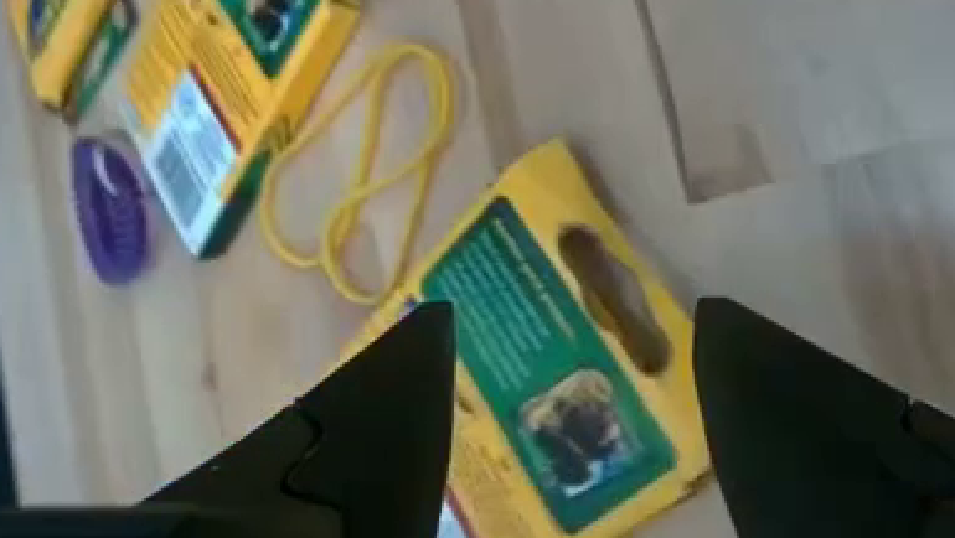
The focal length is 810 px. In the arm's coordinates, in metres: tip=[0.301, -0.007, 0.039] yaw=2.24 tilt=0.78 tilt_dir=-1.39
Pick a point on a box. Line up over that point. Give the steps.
Box: pixel (256, 16)
Where the gripper would land: (748, 309)
Error right in the picture ≈ -0.134 m
Error up in the picture ≈ 0.068 m
Picture right, in the arm's axes = (cos(yaw), sin(yaw)) = (cos(2.24), sin(2.24)) = (-0.620, 0.784)
Picture up, in the arm's axes = (-sin(yaw), cos(yaw)) = (-0.784, -0.620)
Move = error right · picture right + error up · picture up = -0.134 · (-0.620, 0.784) + 0.068 · (-0.784, -0.620) = (0.030, -0.147) m
Goal = tip + move = (0.301, -0.007) + (0.030, -0.147) = (0.331, -0.154) m
Distance to move = √(0.030² + (-0.147)²) = 0.150 m
Lined up before the move (within 0.02 m)? 0.150 ≥ 0.02, so no
